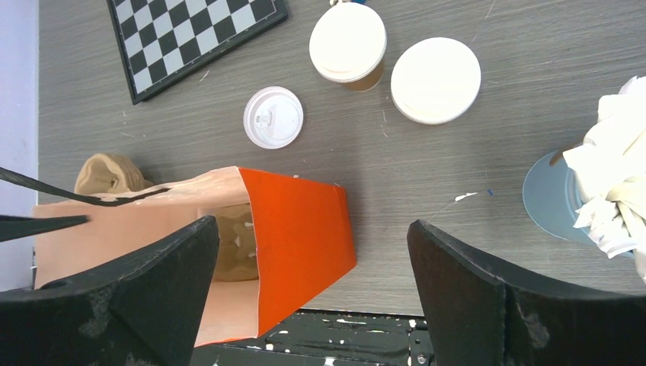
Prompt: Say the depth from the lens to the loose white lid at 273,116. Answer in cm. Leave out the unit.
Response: 50

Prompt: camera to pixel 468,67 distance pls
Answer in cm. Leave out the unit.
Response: 33

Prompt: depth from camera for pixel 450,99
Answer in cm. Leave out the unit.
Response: 33

